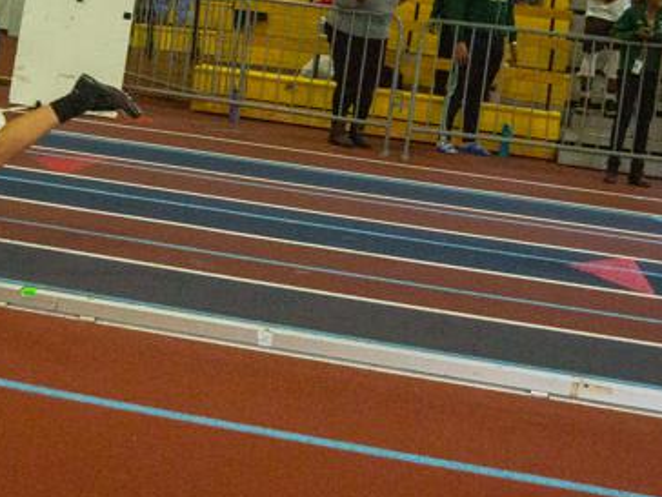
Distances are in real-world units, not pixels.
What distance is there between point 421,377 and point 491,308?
163 centimetres

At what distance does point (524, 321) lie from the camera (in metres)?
6.55

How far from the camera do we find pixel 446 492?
4.05m

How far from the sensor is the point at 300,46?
13515 millimetres

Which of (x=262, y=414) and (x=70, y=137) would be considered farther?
(x=70, y=137)

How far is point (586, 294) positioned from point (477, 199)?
10.1 feet

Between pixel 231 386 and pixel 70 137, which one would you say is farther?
pixel 70 137

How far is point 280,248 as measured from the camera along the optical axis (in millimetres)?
7475

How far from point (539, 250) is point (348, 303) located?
8.57ft

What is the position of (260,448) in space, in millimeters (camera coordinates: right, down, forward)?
(-238, 653, 4168)

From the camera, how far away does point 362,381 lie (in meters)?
5.03

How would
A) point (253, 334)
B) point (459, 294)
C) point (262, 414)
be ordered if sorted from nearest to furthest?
point (262, 414)
point (253, 334)
point (459, 294)

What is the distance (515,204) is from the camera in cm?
1042

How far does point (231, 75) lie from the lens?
13346 millimetres

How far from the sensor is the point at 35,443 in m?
3.89

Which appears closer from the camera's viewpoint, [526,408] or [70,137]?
[526,408]

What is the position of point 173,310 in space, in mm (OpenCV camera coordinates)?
(-705, 272, 5520)

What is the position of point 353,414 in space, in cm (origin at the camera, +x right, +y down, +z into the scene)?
(7, 59, 463)

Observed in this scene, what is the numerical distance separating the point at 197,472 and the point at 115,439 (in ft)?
1.07

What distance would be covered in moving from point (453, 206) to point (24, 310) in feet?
17.1

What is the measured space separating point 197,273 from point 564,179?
6575 mm

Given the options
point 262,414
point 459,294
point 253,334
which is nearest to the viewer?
point 262,414

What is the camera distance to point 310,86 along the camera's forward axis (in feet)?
44.5
